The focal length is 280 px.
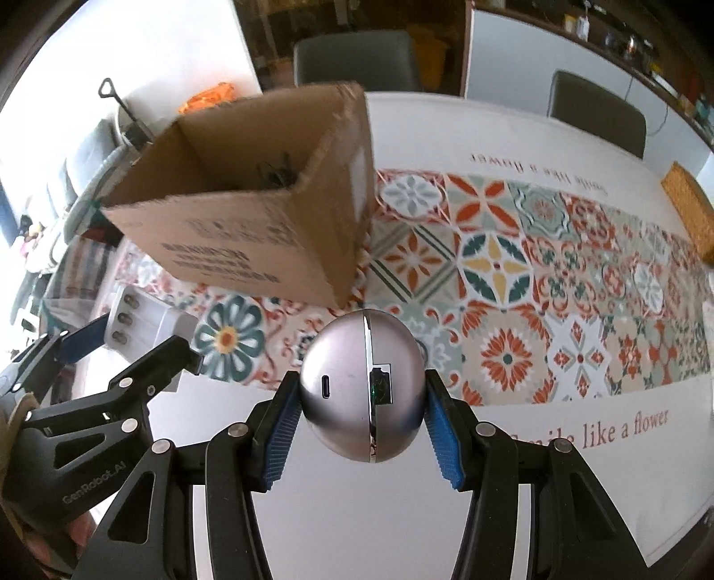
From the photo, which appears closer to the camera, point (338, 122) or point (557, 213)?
point (338, 122)

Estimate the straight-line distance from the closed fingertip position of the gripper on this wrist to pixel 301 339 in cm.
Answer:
13.2

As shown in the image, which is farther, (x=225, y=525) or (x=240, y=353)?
(x=240, y=353)

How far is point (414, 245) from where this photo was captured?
281 millimetres

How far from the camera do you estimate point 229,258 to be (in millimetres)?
199

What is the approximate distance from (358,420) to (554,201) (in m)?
0.390

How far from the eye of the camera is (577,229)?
0.274 m

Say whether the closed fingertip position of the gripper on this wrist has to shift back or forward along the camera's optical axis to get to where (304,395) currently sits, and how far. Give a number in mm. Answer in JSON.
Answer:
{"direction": "back", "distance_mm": 24}

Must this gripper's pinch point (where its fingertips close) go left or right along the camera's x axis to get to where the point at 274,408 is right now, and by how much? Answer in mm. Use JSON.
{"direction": "left", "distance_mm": 32}

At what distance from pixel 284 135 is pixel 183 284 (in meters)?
0.213

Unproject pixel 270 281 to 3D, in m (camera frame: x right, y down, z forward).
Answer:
(-0.077, -0.022, 0.225)

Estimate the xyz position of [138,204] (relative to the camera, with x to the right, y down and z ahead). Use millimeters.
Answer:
(-165, -76, 143)

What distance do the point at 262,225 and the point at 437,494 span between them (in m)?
0.236

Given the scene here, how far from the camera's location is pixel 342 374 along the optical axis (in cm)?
9.8

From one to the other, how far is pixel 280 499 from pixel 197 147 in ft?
1.285

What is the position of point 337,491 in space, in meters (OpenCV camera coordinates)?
(-0.020, 0.153, 0.191)

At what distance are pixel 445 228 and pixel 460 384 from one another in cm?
16.8

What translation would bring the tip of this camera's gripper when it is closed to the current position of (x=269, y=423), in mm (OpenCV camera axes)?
(-31, 2, -48)

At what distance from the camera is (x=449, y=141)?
361mm

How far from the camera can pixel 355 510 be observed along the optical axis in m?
0.183

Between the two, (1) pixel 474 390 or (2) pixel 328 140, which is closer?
(2) pixel 328 140

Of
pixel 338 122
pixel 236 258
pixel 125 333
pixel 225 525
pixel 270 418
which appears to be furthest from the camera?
pixel 236 258

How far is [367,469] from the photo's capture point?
7.77 inches

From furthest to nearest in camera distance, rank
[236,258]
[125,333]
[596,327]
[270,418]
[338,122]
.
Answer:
[596,327] → [236,258] → [338,122] → [125,333] → [270,418]

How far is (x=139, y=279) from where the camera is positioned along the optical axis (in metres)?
0.309

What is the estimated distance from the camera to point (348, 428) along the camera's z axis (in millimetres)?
96

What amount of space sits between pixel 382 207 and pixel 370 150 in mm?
93
